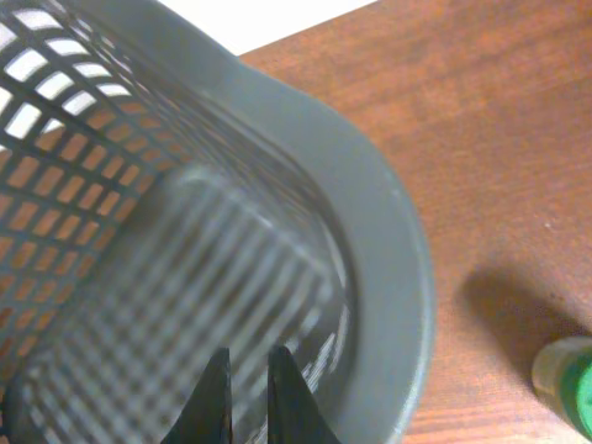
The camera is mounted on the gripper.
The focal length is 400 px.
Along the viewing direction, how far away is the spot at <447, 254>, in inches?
Estimated at 14 inches.
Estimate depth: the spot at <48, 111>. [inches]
Maybe 12 inches.
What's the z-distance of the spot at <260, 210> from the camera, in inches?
It's 15 inches away.
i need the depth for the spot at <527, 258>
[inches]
Estimated at 14 inches.
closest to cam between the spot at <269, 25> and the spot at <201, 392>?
The nearer one is the spot at <201, 392>.
